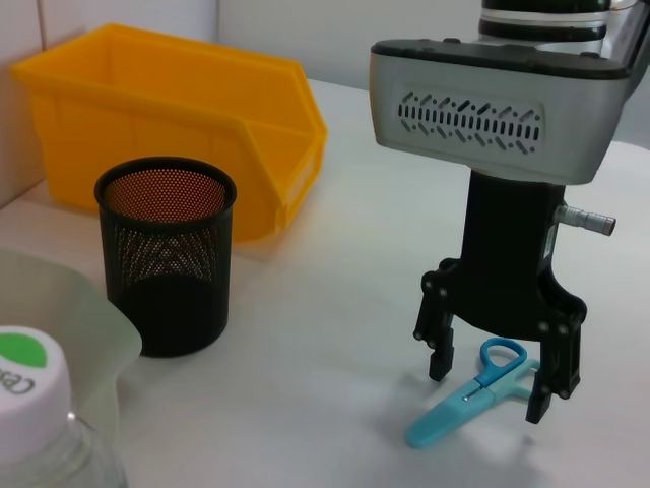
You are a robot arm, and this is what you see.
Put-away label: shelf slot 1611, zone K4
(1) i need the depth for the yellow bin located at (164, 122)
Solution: 0.452 metres.
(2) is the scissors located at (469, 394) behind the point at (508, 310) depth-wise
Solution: Yes.
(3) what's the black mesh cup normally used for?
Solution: It's normally used to hold pens and other small desk items.
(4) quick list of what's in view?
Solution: A yellow bin, a black mesh cup, a bottle with a white cap, a pale curved container, blue scissors and a robot gripper on a white surface.
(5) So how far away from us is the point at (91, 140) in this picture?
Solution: 0.482 metres.
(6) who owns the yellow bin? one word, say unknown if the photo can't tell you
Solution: Unknown
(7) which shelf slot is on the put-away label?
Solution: The label says shelf slot 1611.
